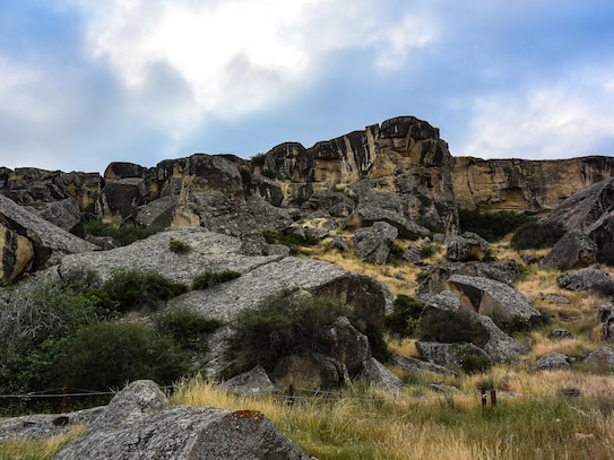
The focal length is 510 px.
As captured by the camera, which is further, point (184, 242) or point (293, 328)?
point (184, 242)

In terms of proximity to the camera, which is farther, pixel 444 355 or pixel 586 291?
pixel 586 291

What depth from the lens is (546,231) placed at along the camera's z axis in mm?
39131

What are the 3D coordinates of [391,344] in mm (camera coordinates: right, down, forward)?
(2597, 3501, 15759)

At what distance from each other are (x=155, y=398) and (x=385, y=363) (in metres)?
8.52

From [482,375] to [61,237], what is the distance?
1403 centimetres

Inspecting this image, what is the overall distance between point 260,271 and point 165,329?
4.19 meters

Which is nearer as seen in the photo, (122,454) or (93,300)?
(122,454)

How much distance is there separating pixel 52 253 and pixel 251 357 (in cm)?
932

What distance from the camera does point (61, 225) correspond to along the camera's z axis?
25.8 m

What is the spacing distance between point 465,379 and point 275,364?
4385mm

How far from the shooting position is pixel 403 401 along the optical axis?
7810 millimetres

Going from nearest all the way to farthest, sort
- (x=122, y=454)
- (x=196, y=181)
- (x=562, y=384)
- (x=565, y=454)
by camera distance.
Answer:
1. (x=122, y=454)
2. (x=565, y=454)
3. (x=562, y=384)
4. (x=196, y=181)

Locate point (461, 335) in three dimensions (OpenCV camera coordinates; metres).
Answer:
(4.74, 3.22, 15.80)

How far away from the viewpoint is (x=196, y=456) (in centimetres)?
324

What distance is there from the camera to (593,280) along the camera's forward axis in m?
23.5

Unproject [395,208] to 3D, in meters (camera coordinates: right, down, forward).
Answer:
(7.53, -1.84, 44.00)

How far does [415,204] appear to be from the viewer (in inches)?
1786

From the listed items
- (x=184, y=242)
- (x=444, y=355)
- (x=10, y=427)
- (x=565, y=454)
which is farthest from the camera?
(x=184, y=242)

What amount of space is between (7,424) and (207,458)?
201 inches

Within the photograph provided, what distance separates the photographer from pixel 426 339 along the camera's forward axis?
1649 cm

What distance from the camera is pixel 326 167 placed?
5663cm

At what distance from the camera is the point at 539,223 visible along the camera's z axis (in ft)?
142
